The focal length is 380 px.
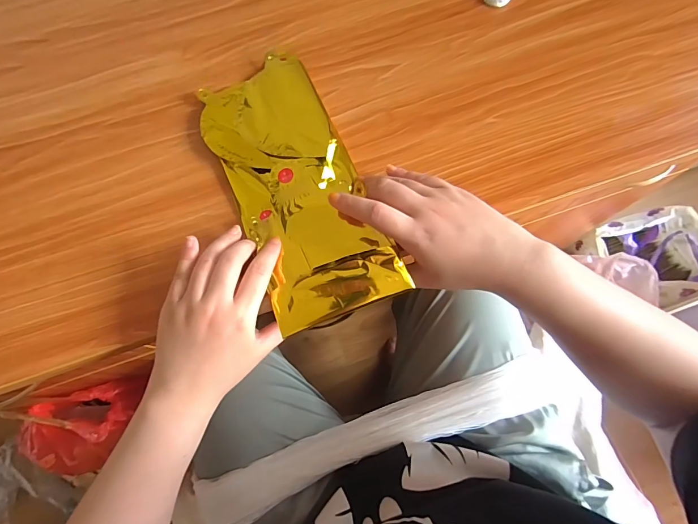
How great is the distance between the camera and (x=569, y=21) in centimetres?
43.2

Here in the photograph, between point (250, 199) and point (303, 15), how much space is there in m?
0.240

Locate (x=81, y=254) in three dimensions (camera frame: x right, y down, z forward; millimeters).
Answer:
(-250, -7, 337)

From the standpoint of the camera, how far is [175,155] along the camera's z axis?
0.379 m

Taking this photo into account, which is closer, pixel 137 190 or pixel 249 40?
pixel 137 190

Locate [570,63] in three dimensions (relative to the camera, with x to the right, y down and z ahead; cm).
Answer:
(23.3, -21.1, 41.9)

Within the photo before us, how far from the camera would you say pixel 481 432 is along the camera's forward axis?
474 millimetres

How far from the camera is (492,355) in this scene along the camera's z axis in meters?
0.500

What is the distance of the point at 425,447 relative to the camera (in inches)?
16.92

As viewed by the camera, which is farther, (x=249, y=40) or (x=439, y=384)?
(x=439, y=384)

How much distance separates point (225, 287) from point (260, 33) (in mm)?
311

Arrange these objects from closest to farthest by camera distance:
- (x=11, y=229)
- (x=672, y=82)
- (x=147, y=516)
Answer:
(x=147, y=516) → (x=11, y=229) → (x=672, y=82)

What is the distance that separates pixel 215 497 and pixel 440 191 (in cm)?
43.6

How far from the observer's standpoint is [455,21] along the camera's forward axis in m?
0.433

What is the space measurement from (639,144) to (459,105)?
0.556ft

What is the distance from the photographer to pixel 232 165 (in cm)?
36.9

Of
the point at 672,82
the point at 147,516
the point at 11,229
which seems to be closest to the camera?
the point at 147,516

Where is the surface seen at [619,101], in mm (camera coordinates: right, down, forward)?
(273, -163, 403)

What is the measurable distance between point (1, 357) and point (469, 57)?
1.781 ft

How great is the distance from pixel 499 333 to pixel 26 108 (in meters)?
0.620

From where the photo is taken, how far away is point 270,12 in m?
0.437

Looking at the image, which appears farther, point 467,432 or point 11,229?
point 467,432

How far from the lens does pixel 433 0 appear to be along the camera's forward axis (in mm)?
444
